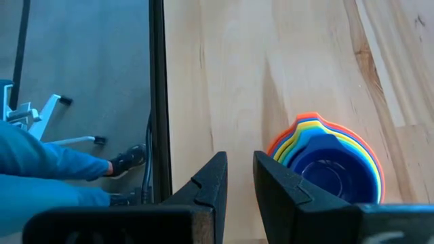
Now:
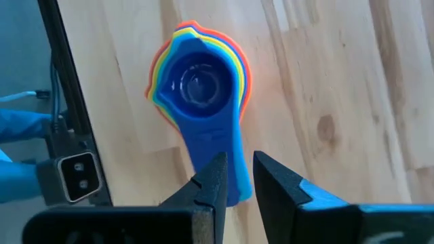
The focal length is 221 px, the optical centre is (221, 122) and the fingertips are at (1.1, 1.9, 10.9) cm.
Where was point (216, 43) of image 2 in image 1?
[347, 139]
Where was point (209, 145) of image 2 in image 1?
out of view
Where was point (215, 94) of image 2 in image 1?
[340, 192]
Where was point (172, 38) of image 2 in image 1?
[296, 129]
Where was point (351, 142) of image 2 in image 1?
out of view
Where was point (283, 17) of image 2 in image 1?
[397, 114]
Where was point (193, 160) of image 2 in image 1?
out of view
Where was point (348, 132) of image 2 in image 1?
out of view
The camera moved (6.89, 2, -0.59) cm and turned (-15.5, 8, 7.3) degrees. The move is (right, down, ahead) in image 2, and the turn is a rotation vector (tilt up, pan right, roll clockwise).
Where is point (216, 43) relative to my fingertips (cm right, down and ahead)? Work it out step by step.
In image 1: (347, 139)
Lens distortion: small
With the camera's turn undone = (347, 139) rotated by (15.5, -8, -7.3) degrees = (309, 66)
Shift in x = 309 − 216 = 93 px
Pixels from centre = 309 − 221 = 88 px
Depth = (focal length × move right − pixels from centre × move ahead) / shift = (221 × 6.89 − 88 × (-0.59)) / 93 = (1522.69 − (-51.92)) / 93 = 1574.61 / 93 = 16.9 cm
Right of the camera = (x − centre x) × depth / focal length = (216 − 221) × 16.9 / 221 = -0.4 cm
Down from the camera = (y − centre y) × depth / focal length = (43 − 122) × 16.9 / 221 = -6.0 cm
Offset = (right, down, depth) − fingertips = (-0.4, -6.0, 16.9) − (1.1, 1.9, 10.9) = (-1.5, -7.9, 6.0) cm
If I closed now, would that point be between the fingertips? no
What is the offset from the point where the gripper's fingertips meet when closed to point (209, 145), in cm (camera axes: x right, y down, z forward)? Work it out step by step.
In image 1: out of view, so can't triangulate
Depth by eye ≈ 16.7 cm
Right of the camera = (x − centre x) × depth / focal length = (209 − 221) × 16.7 / 221 = -0.9 cm
Down from the camera = (y − centre y) × depth / focal length = (145 − 122) × 16.7 / 221 = 1.7 cm
Offset = (right, down, depth) − fingertips = (-0.9, 1.7, 16.7) − (1.1, 1.9, 10.9) = (-2.0, -0.2, 5.8) cm
If I closed now, would that point be between the fingertips? no
